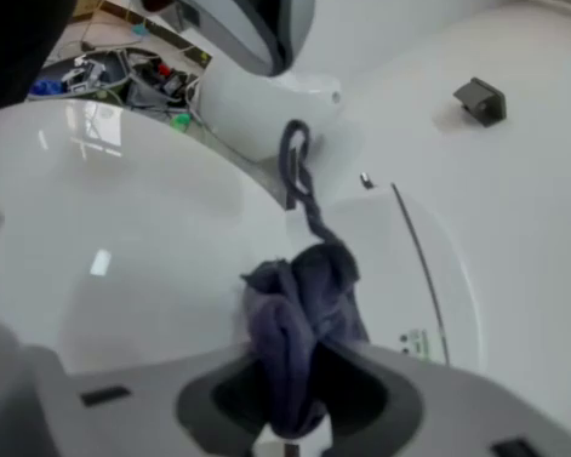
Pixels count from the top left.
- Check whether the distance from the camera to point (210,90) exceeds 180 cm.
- no
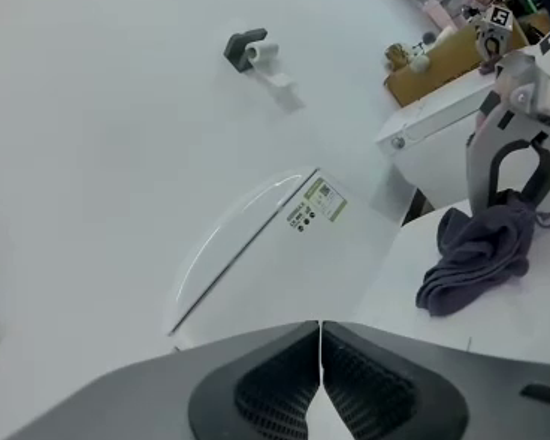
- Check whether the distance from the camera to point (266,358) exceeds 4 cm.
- yes
